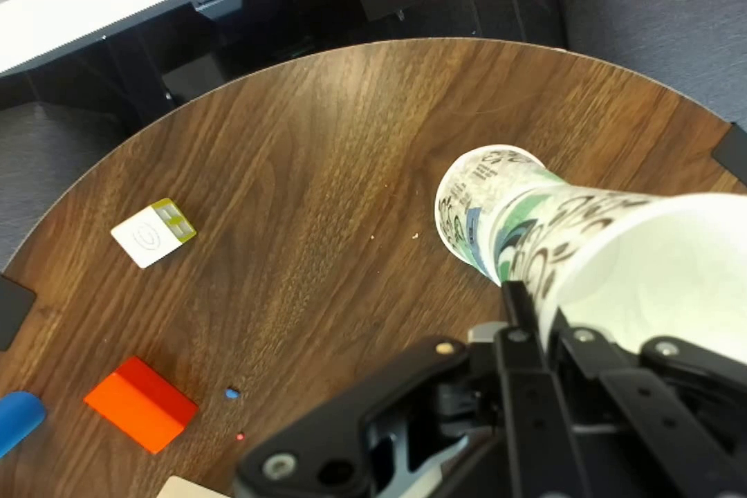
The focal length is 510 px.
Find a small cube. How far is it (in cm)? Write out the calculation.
Pixel: (156, 230)
Opposite edges: (139, 211), (167, 254)
Size in pixels = √((167 - 139)² + (254 - 211)²) = 51 px
True size ≈ 3.0 cm
Depth = focal length × true size / size in pixels = 510 × 3.0 / 51 = 30.0 cm
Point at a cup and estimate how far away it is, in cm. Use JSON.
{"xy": [691, 267], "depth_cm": 18.7}
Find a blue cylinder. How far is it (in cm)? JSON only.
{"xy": [18, 412], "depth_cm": 34.2}
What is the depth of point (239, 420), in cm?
38.1
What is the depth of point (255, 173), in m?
0.334
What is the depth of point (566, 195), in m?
0.195
